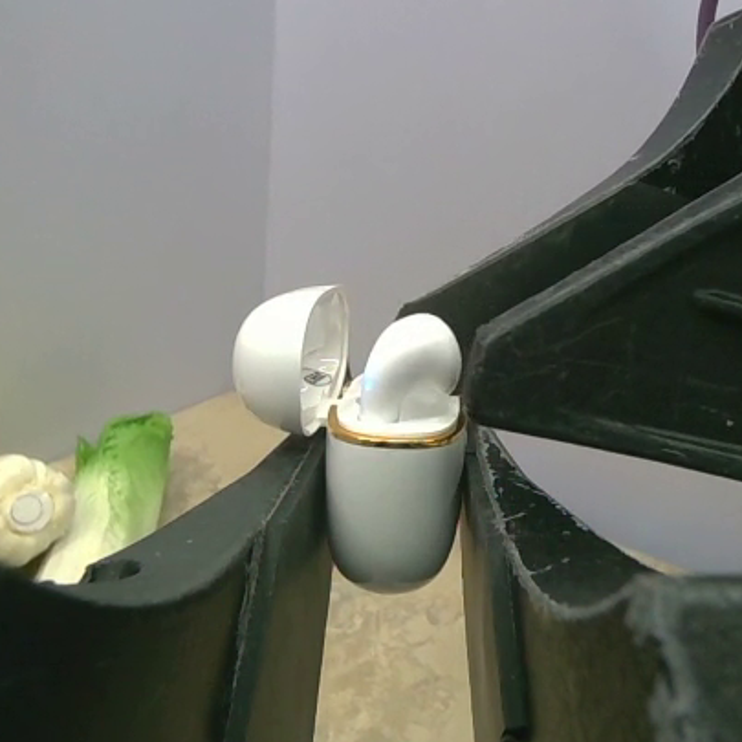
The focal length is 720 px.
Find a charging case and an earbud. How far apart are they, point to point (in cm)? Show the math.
Charging case: pixel (392, 475), depth ≈ 10.8 cm
Earbud: pixel (416, 360), depth ≈ 11.5 cm
Offset across the image ≈ 1.7 cm
Depth offset = 11.5 − 10.8 = 0.7 cm
Straight-line distance = √(offset across the image² + depth offset²) = √(1.7² + 0.7²) = 1.8 cm
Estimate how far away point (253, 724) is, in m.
0.073
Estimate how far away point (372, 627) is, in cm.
56.6
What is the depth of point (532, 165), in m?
0.730
